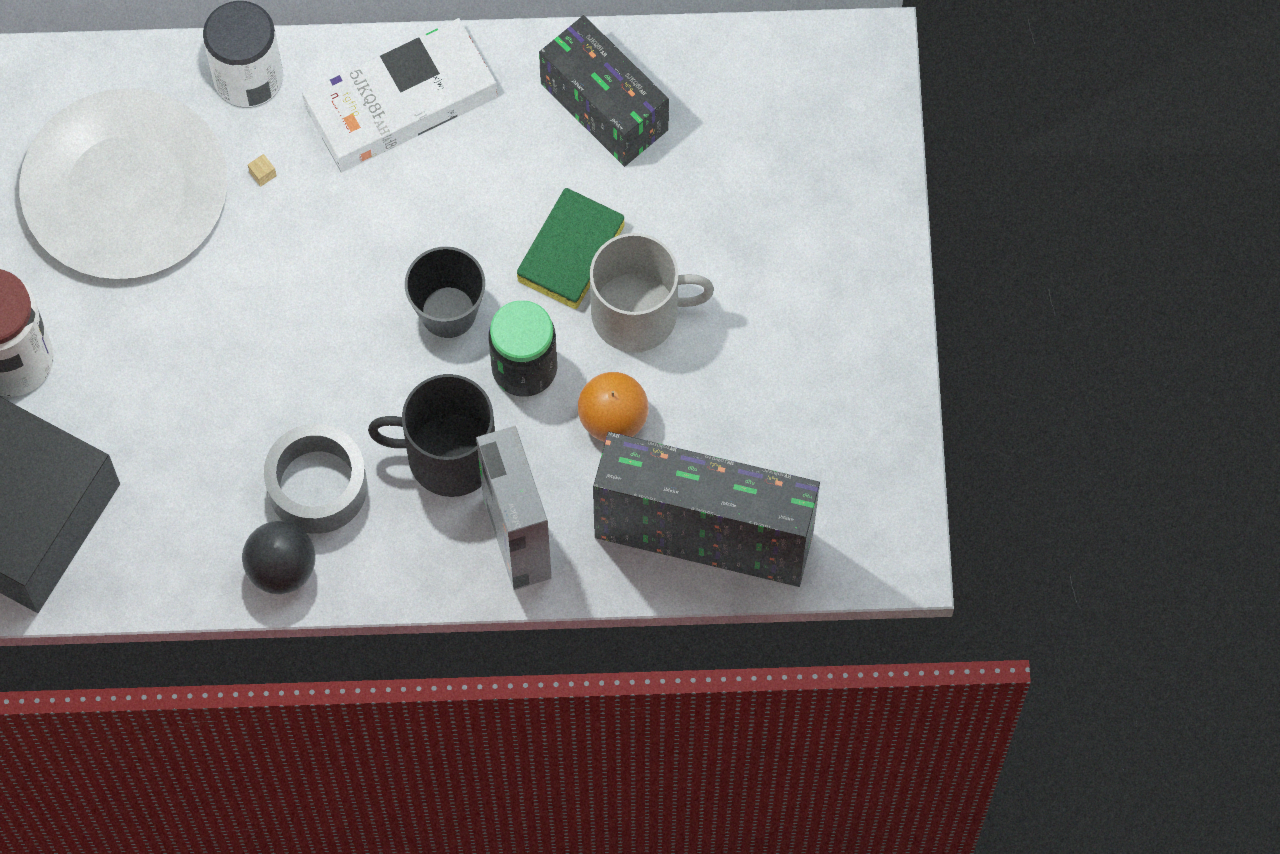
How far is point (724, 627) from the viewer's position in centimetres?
480.0

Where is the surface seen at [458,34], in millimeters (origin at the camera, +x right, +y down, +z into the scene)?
(-190, -412, 4052)

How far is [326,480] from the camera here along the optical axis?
3.919 metres

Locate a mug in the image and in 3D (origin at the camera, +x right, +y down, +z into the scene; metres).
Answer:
(442, 433), at (-0.201, 0.007, 3.933)

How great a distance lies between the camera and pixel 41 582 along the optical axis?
3829mm

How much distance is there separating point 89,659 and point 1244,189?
159.8cm

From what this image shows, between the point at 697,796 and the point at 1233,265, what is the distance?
5.349 ft

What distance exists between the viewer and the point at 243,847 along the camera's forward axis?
3.735m

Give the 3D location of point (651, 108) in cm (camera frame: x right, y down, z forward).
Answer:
(1.2, -32.8, 397.6)

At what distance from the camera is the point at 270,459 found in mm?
3876

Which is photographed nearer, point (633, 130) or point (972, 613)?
point (633, 130)

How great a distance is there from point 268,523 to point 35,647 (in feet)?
3.401

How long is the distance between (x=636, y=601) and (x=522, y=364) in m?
0.264

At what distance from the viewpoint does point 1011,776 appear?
4734 millimetres

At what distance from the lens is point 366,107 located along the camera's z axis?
4.022 meters

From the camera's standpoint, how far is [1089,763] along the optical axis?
4.740m

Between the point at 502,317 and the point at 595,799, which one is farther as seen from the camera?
the point at 502,317
